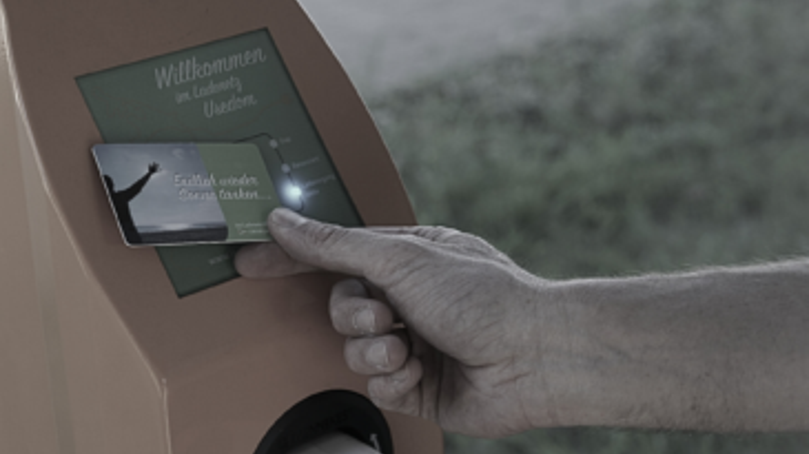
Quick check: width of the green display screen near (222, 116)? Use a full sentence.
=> Side to side, the width of the green display screen near (222, 116) is about 10.9 cm.
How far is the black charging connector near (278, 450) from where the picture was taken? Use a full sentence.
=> In this image, the depth of the black charging connector near (278, 450) is roughly 80.5 cm.
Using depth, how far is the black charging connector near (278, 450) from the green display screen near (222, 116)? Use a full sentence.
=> Between the black charging connector near (278, 450) and the green display screen near (222, 116), the distance is 15.8 cm.
